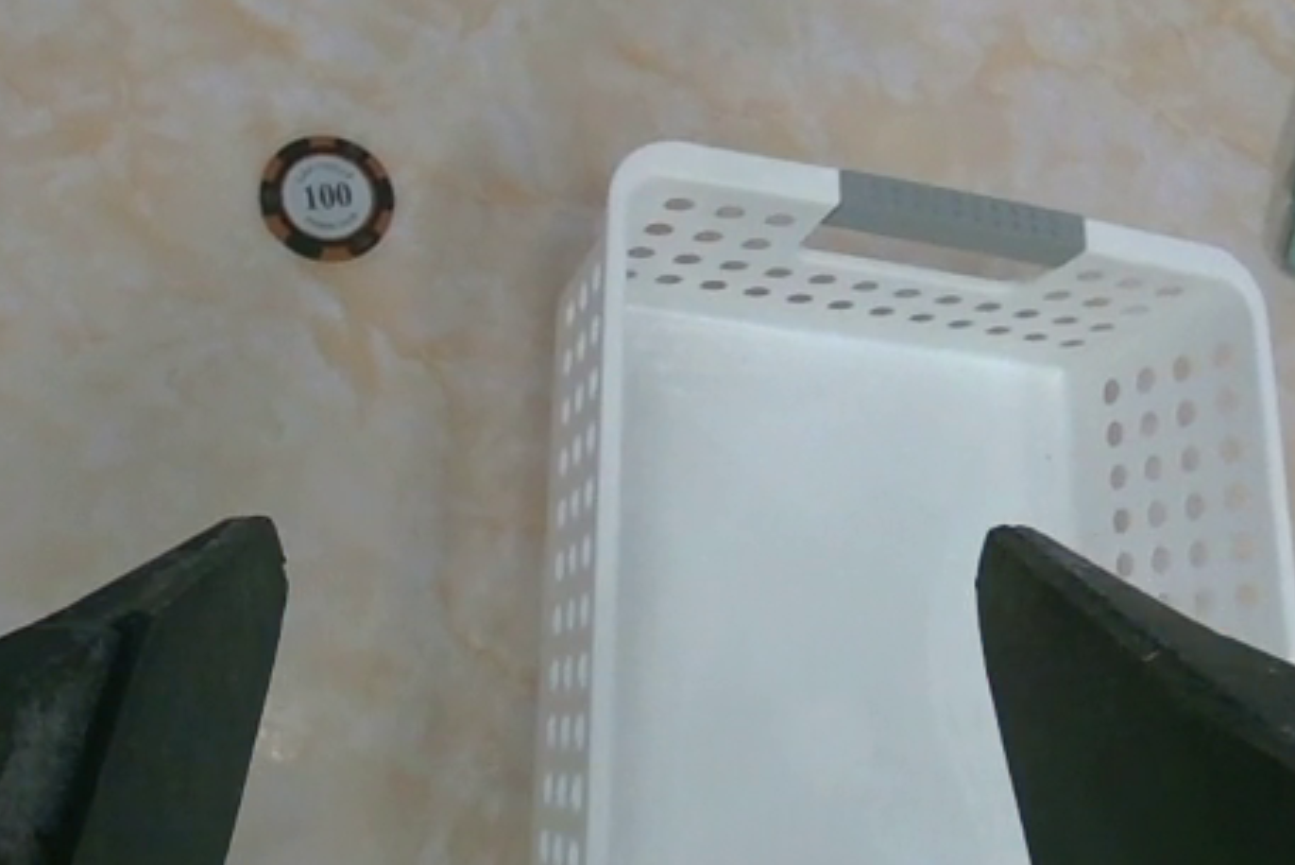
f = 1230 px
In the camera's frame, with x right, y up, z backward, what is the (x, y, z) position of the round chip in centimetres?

-9.0, 6.4, -36.9

